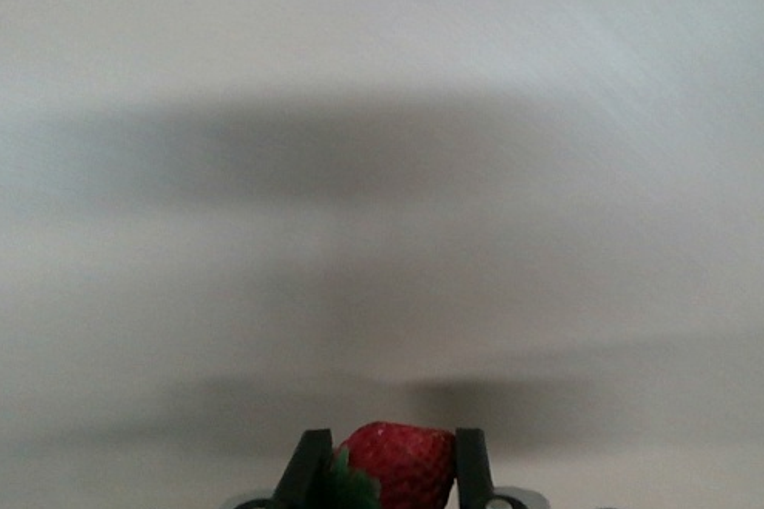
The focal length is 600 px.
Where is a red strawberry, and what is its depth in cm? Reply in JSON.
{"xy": [389, 480], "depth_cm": 13.8}
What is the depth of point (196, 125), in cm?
17.1
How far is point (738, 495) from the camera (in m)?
0.19
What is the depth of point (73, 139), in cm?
17.3
